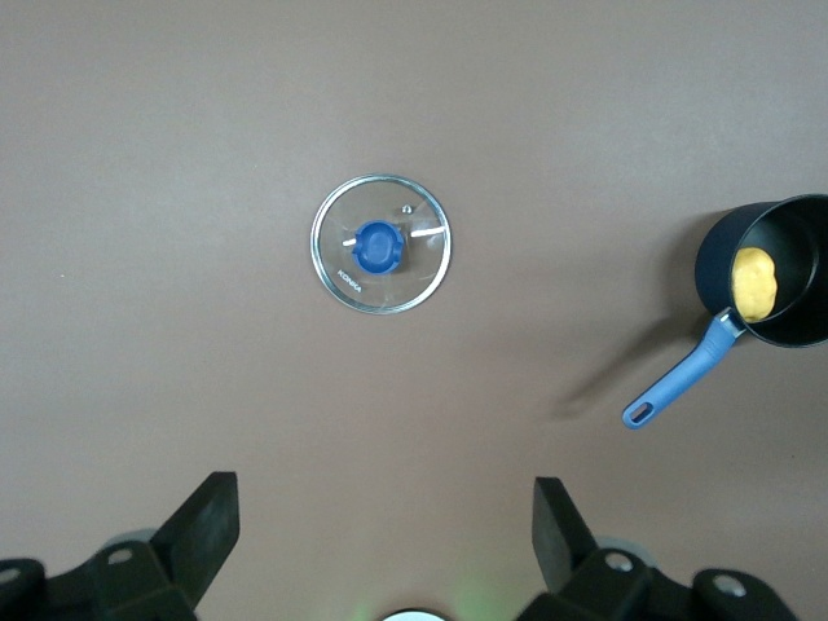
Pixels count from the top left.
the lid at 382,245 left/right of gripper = Left.
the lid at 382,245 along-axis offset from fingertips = 16.5 in.
